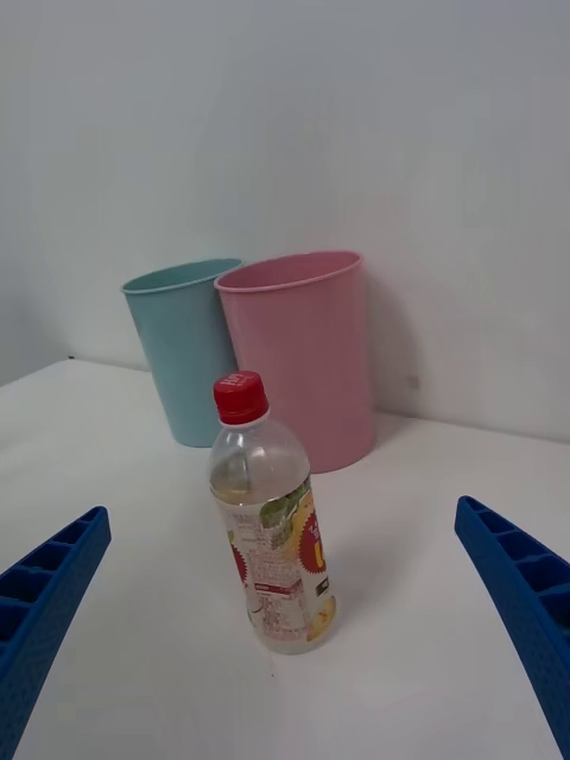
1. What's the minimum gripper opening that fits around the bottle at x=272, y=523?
about 5.9 centimeters
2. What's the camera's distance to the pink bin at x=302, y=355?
about 47.8 centimeters
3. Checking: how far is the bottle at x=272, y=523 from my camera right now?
about 29.3 centimeters
